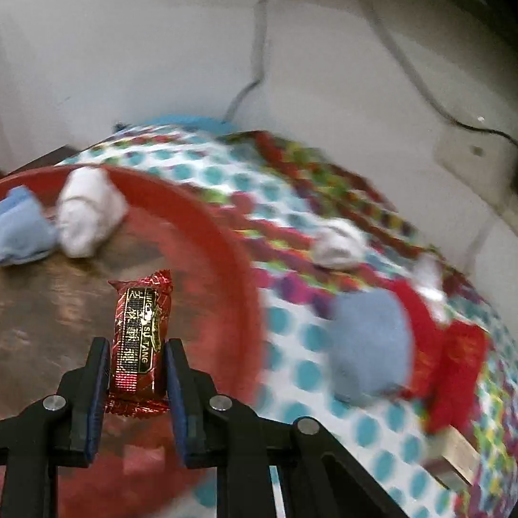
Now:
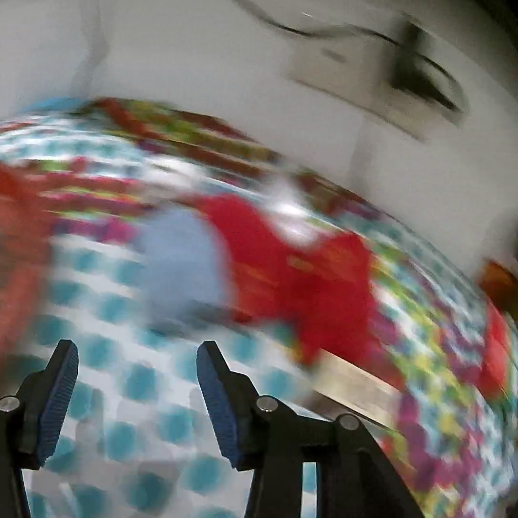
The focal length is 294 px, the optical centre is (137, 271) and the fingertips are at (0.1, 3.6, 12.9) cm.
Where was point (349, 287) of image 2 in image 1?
[470, 372]
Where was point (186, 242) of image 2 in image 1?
[384, 323]
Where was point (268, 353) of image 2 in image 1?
[409, 423]
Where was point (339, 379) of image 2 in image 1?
[455, 448]
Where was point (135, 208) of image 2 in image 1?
[309, 266]
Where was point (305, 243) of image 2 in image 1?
[444, 327]
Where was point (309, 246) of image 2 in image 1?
[446, 331]
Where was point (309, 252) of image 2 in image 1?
[445, 337]
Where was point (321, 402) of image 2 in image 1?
[438, 463]
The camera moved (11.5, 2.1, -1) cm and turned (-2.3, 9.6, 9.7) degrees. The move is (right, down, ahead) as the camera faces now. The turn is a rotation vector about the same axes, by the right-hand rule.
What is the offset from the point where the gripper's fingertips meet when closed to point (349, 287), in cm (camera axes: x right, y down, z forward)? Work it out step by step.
Same point in image 1: (470, 372)
Lens distortion: too large to triangulate
Depth by eye ≈ 15.6 cm
Right of the camera ≈ 13.9 cm
Down from the camera ≈ 1.0 cm
Offset = (right, down, depth) - fingertips = (13.9, 1.0, 15.6) - (0.1, 3.6, 12.9) = (13.8, -2.6, 2.7) cm
If I closed now, would that point be between the fingertips? no
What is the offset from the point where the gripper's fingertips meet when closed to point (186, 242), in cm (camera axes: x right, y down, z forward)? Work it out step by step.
Same point in image 1: (384, 323)
Lens distortion: too large to triangulate
Depth by eye ≈ 17.2 cm
Right of the camera = (x - centre x) · depth / focal length = (186 - 137) · 17.2 / 294 = 2.9 cm
Down from the camera = (y - centre y) · depth / focal length = (242 - 271) · 17.2 / 294 = -1.7 cm
Offset = (right, down, depth) - fingertips = (2.9, -1.7, 17.2) - (0.1, 3.6, 12.9) = (2.8, -5.3, 4.3) cm
If I closed now, would that point be between the fingertips? no
